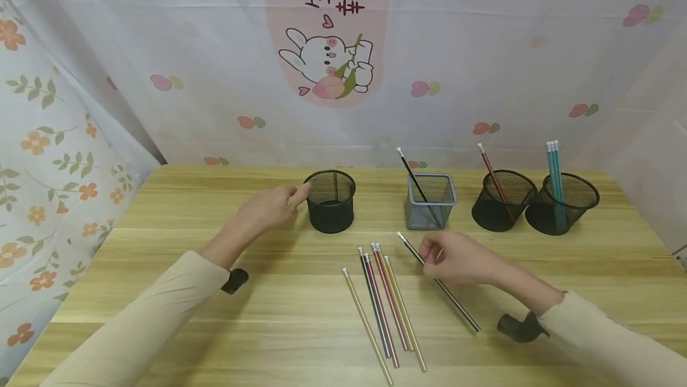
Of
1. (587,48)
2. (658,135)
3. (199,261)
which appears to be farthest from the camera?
(658,135)

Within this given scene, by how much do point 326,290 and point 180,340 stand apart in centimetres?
20.8

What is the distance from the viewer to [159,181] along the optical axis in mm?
683

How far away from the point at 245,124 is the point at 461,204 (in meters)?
0.46

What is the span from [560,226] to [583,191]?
0.08 metres

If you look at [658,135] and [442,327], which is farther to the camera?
[658,135]

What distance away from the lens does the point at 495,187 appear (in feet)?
1.84

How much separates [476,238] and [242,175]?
1.590 feet

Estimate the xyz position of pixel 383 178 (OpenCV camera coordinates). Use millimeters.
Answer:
(86, -35, 682)

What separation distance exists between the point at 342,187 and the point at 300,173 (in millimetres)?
139

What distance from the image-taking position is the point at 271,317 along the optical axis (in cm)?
49.9

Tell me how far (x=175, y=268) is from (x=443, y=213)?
0.45m

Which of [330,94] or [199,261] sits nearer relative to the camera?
[199,261]

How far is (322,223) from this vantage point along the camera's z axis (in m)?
0.60

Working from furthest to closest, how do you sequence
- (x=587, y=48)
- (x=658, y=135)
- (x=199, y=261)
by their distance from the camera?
(x=658, y=135) → (x=587, y=48) → (x=199, y=261)

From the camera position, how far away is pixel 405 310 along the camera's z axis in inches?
19.45

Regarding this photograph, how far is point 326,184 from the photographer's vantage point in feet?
1.94

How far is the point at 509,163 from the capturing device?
0.65 m

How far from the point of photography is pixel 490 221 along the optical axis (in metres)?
0.58

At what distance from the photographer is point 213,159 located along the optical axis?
701 mm

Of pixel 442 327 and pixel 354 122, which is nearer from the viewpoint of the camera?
pixel 442 327

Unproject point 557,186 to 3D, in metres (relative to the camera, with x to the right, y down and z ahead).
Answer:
(0.383, -0.013, 0.545)

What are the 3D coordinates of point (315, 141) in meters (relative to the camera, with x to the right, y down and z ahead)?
(-0.056, -0.117, 0.644)
